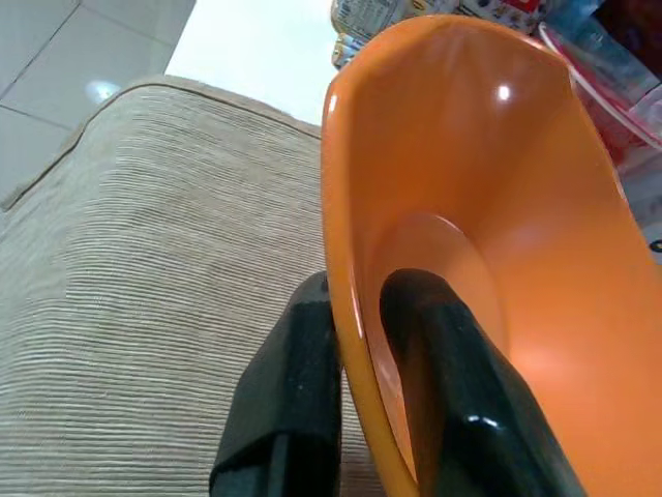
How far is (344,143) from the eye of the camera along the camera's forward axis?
76mm

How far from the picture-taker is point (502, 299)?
188 mm

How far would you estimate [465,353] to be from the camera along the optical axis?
2.55 inches

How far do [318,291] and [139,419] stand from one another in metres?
0.077

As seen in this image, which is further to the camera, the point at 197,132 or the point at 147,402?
the point at 197,132

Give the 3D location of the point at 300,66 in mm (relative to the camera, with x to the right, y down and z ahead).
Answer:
(-22, -122, 281)

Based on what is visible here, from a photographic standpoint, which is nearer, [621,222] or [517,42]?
[517,42]

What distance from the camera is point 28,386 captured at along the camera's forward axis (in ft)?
0.378

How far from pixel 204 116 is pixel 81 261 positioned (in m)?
0.096

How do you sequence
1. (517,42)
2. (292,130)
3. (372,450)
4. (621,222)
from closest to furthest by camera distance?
1. (372,450)
2. (517,42)
3. (621,222)
4. (292,130)

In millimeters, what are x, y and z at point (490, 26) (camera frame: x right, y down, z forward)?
(50, -71, 132)

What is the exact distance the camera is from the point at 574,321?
0.590ft

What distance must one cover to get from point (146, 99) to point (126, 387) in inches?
5.47

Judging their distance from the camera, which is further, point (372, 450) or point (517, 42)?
point (517, 42)

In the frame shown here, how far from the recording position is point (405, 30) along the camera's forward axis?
0.328ft

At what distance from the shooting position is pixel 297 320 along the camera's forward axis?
0.070 metres

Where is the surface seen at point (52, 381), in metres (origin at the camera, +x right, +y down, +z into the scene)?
(-0.078, 0.037, 0.116)

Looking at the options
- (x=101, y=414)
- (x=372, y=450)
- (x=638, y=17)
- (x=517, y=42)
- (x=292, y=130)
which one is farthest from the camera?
(x=638, y=17)

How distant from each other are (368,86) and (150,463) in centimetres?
11.2

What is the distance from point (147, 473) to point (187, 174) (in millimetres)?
114

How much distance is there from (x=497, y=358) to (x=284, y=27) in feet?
0.988

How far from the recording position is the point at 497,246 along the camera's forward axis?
19.1 cm

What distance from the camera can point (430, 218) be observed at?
0.602ft
